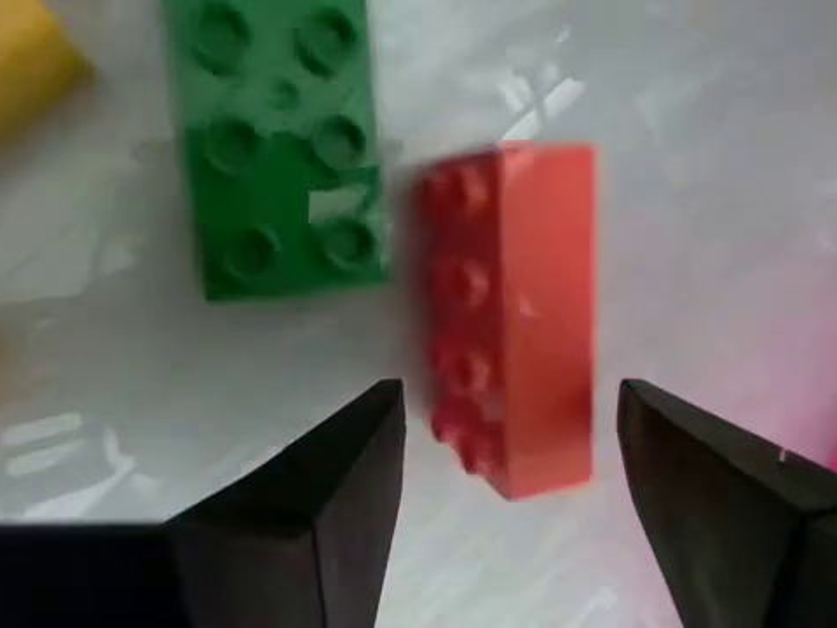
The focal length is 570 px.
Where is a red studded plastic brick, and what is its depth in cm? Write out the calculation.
Pixel: (511, 314)
Endpoints: (504, 143), (504, 496)
Size in pixels = 496 − 143 = 353 px
Real size ≈ 6.8 cm
Depth = focal length × real size / size in pixels = 570 × 6.8 / 353 = 11.0 cm
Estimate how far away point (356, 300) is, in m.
0.122
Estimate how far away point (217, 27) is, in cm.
8.5
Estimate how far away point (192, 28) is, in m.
0.084
